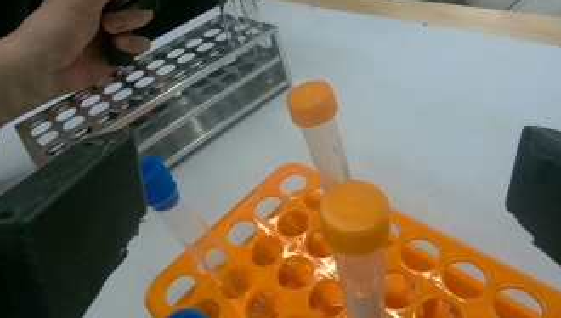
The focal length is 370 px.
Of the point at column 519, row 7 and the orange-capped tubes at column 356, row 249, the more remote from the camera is the point at column 519, row 7.
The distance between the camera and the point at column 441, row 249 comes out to 0.178 m.
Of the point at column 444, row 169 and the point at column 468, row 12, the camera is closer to the point at column 444, row 169.
